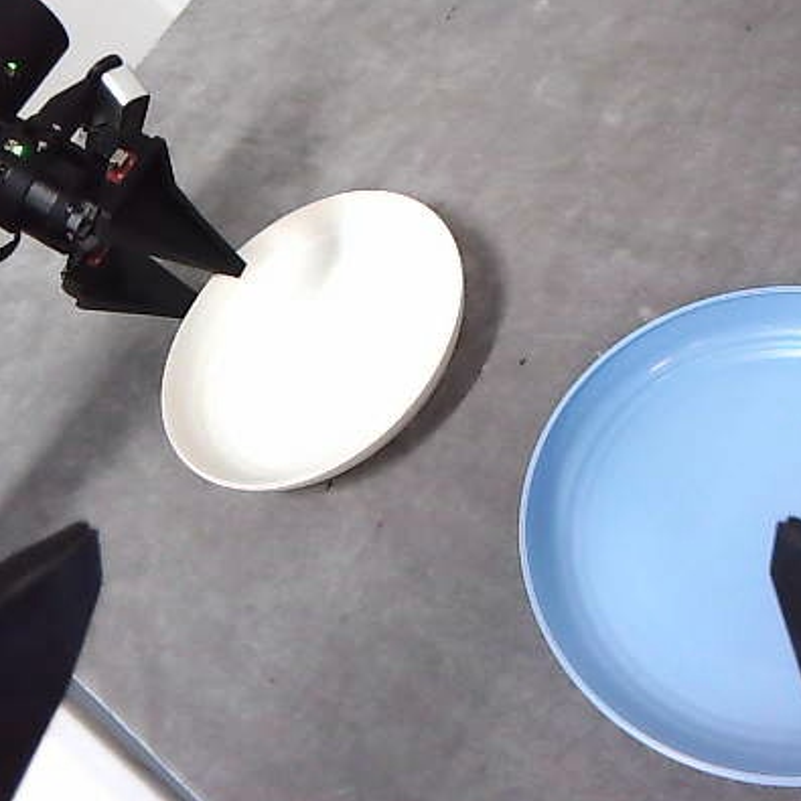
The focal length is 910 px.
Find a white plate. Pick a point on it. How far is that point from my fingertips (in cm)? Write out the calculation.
Where the fingertips would meet: at (443, 549), depth: about 12.3 cm
White plate: at (305, 357), depth: about 53.6 cm
Forward = object depth - fingertip depth = 53.6 - 12.3 = 41.3 cm
Right of the fingertips: about -7.8 cm
Down from the fingertips: about -1.3 cm
Straight-line distance = sqrt(forward^2 + right^2 + down^2) = sqrt(41.3^2 + (-7.8)^2 + (-1.3)^2) = 42.1 cm
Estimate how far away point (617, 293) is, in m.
0.46
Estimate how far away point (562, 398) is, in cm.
41.3
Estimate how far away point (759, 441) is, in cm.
38.2
